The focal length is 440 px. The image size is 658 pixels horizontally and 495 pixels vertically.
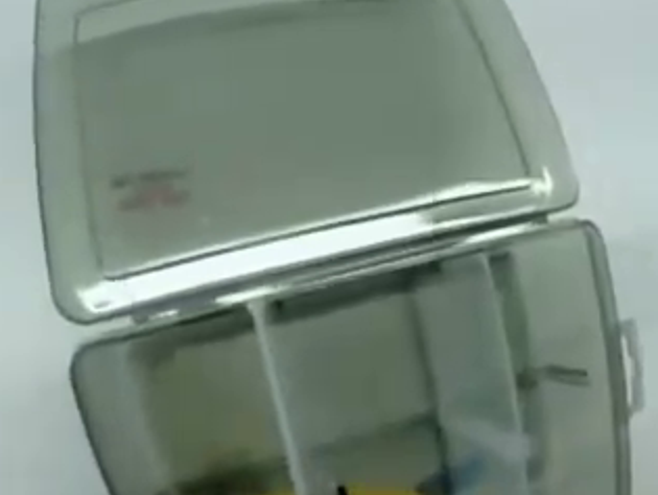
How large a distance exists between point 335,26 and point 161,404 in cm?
15.1

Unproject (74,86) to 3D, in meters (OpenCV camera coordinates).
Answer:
(-0.077, -0.052, 0.114)

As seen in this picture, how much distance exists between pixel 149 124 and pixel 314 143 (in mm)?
53

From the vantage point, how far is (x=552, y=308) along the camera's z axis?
16.9 centimetres

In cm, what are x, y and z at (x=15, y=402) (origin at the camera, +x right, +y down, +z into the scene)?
(-11.4, 5.3, 12.4)

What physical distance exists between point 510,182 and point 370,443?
10.6 centimetres

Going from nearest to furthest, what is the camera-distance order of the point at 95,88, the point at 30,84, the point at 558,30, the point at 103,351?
the point at 103,351 → the point at 95,88 → the point at 30,84 → the point at 558,30

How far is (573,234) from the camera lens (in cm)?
13.1

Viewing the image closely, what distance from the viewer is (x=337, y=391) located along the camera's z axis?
14.9 centimetres

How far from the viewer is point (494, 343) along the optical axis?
0.113m

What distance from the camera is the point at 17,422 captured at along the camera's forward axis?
12.3 centimetres

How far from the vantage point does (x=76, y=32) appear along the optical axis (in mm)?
117

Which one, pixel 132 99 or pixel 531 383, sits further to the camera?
pixel 531 383

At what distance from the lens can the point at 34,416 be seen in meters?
0.125

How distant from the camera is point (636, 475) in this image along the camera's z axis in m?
0.177

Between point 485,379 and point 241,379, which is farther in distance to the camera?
point 241,379

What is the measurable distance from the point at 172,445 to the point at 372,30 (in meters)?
0.170
